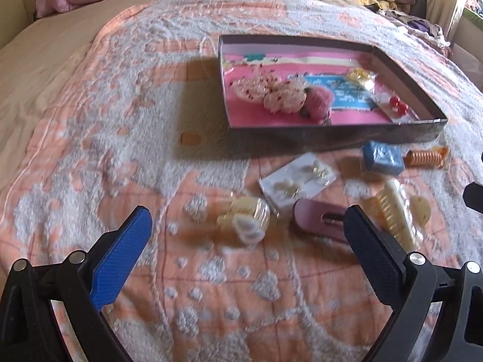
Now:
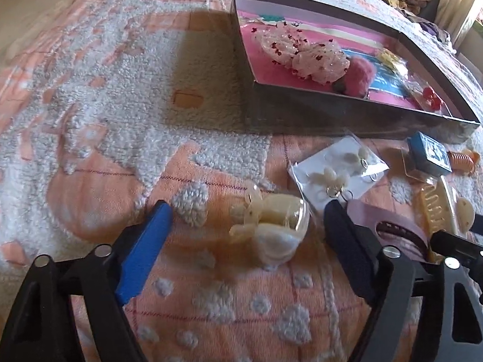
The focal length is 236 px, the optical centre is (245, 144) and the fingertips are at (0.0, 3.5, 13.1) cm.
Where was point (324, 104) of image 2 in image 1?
[287, 133]
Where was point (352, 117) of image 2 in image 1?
[308, 138]
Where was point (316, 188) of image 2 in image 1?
[278, 192]
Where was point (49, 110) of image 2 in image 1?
[90, 154]
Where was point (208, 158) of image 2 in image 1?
[206, 179]
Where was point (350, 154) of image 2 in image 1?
[307, 166]
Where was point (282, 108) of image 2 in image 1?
[255, 140]
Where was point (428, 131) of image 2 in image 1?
[390, 136]
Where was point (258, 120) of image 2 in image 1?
[239, 150]
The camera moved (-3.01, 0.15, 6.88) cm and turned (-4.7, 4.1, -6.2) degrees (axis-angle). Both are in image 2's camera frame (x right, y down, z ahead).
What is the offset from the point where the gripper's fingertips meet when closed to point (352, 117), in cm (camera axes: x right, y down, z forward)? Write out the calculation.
Match in image 1: (308, 138)
Lens distortion: too large to triangulate
Estimated depth ≈ 15.2 cm
Right of the camera ≈ 7.4 cm
Down from the camera ≈ -1.9 cm
Offset = (right, down, depth) - fingertips = (7.4, -1.9, 15.2) - (0.0, 3.5, 13.1) = (7.4, -5.4, 2.1) cm
Would the fingertips close on that exact spot? no
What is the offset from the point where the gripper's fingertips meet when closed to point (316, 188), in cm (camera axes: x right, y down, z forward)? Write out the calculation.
Match in image 1: (278, 192)
Lens distortion: small
With the camera's turn undone = (278, 192) rotated by (4.7, -4.1, 6.2) degrees = (256, 174)
Shift in x = 256 - 316 = -60 px
Pixels from centre = 256 - 245 = 11 px
Depth = (focal length * move right - pixels from centre * move ahead) / shift = (236 * (-3.01) - 11 * 6.88) / (-60) = (-710.36 - 75.68) / (-60) = -786.04 / (-60) = 13.1 cm
Right of the camera ≈ 4.1 cm
Down from the camera ≈ 2.6 cm
Offset = (right, down, depth) - fingertips = (4.1, 2.6, 13.1) - (0.0, 3.5, 13.1) = (4.1, -0.9, 0.0) cm
Would the fingertips close on that exact spot? maybe
